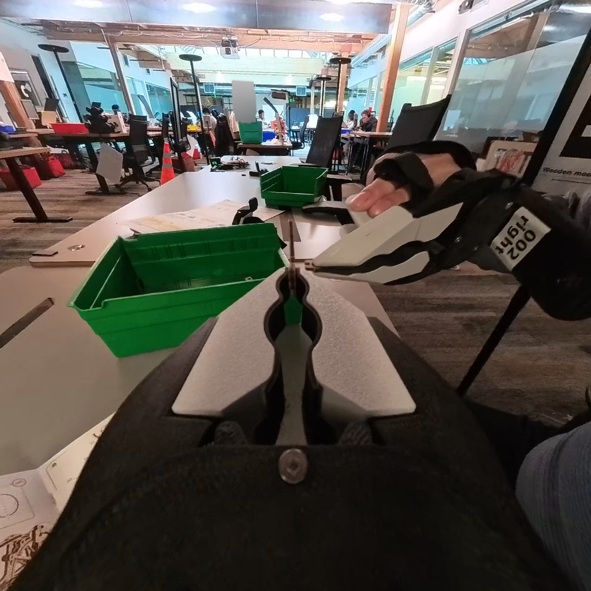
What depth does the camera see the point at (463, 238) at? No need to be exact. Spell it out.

Nineteen centimetres

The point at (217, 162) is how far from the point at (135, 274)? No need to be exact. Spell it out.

One hundred seventy-one centimetres

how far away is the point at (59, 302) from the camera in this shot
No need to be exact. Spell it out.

Forty-four centimetres

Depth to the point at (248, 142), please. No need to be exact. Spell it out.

Three hundred fifty-eight centimetres

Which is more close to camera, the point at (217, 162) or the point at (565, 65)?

The point at (217, 162)

